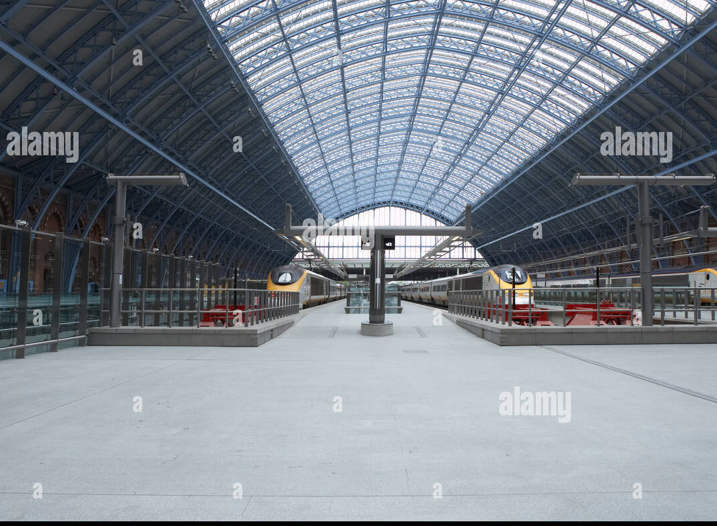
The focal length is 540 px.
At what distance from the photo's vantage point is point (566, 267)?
2900 inches

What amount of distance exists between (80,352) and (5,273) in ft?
8.96

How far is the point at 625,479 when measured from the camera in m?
4.32

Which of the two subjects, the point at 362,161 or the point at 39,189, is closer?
the point at 39,189

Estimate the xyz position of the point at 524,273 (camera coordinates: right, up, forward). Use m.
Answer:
(9.47, -0.58, 31.24)

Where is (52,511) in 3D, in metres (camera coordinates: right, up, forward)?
(-2.04, -1.66, 3.52)

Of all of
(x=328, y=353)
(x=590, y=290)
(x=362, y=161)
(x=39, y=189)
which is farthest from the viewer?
(x=362, y=161)

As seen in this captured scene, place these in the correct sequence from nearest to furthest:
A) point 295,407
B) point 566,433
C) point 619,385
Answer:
point 566,433, point 295,407, point 619,385

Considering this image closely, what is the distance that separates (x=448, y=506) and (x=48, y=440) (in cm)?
394

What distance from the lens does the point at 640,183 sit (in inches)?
679

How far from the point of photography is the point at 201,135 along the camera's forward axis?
36491 mm

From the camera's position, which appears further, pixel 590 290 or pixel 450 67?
pixel 450 67

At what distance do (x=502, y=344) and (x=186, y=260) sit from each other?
444 inches

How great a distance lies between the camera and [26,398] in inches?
280

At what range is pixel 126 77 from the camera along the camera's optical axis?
26730 mm

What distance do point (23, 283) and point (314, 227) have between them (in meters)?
9.15

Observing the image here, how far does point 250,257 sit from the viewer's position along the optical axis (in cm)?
7281

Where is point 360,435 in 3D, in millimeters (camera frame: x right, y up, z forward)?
(21, -1794, 5619)

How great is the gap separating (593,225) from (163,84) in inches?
1920

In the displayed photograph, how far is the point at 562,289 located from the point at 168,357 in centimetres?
1148

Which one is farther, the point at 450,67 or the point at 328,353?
the point at 450,67

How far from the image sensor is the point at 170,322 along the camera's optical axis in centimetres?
1518

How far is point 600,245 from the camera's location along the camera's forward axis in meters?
62.3
